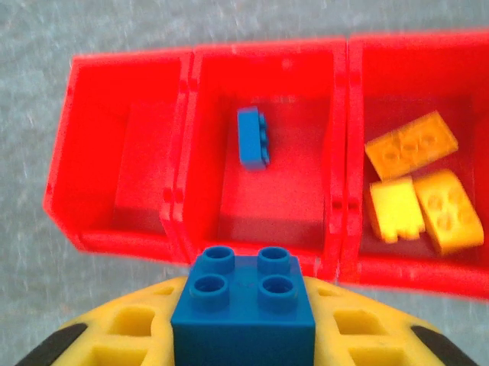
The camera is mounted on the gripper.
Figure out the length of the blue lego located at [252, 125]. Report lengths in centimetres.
Roughly 6 cm
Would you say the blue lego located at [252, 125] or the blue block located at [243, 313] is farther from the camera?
The blue lego
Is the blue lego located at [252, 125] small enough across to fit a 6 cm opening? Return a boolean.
True
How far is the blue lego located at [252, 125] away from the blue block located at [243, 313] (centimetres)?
Roughly 22 cm
